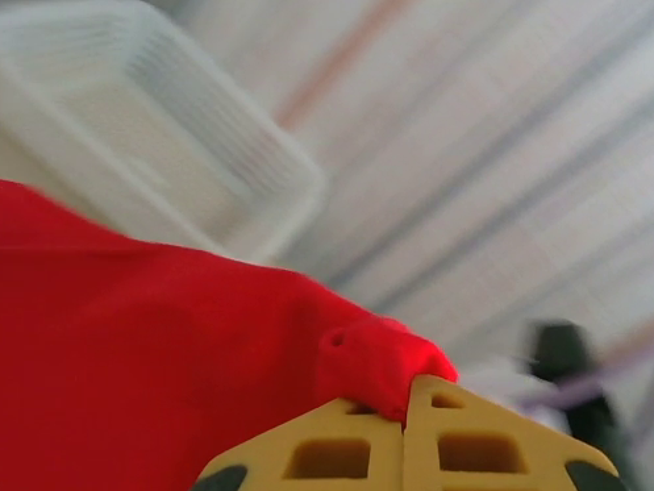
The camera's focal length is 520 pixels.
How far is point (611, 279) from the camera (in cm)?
63.0
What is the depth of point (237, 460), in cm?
6.5
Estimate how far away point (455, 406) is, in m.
0.080
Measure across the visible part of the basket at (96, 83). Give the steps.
Actual size ≈ 36.1 cm
Edges: (10, 8), (286, 248)
Size in the image = √((286 - 10)² + (248 - 8)²) = 366 px
